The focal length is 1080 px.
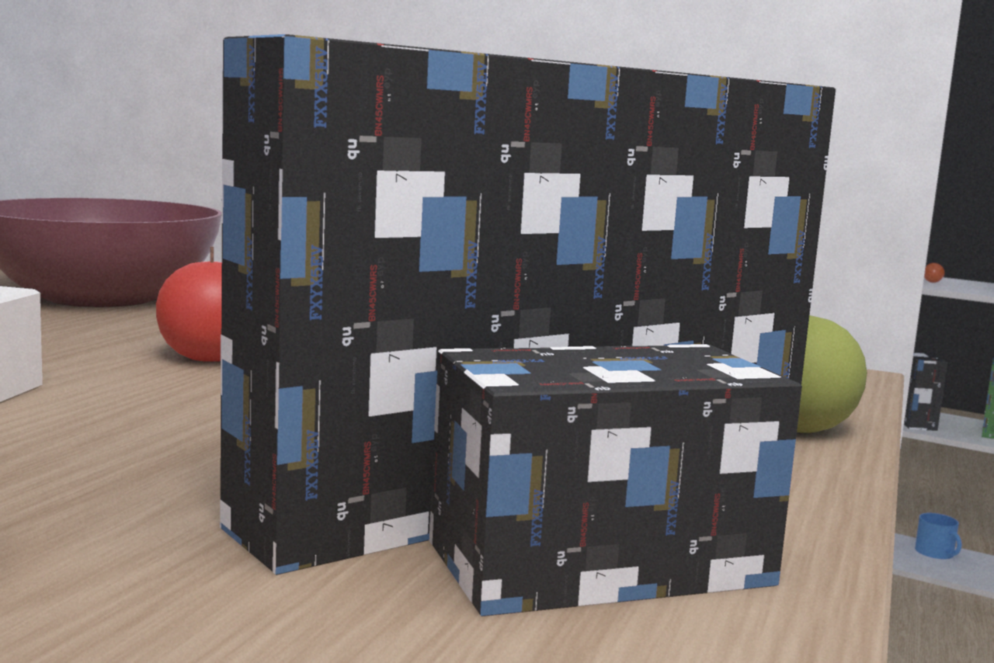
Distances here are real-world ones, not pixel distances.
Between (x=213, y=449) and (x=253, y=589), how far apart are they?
0.16m

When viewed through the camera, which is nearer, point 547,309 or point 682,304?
point 547,309

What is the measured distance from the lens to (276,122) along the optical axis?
362 millimetres

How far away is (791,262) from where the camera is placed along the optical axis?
53.3 centimetres

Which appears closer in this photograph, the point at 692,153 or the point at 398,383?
the point at 398,383

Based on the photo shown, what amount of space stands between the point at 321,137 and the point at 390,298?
6.5cm

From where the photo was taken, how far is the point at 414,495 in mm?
421

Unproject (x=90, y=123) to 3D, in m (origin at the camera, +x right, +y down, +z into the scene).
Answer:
(-0.529, -0.271, 1.405)

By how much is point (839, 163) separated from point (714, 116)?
2.151 ft

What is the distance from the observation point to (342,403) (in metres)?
0.39

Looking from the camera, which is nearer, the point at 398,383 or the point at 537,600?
the point at 537,600

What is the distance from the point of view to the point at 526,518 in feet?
1.20

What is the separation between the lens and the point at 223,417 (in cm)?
41.8

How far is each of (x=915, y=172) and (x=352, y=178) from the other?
829 millimetres

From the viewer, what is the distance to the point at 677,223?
48.0cm

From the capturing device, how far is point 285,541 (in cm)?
39.0

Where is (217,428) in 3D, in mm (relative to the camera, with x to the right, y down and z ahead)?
(-145, 50, 560)

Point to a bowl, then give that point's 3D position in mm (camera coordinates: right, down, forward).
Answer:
[101,248], at (-291, -61, 796)
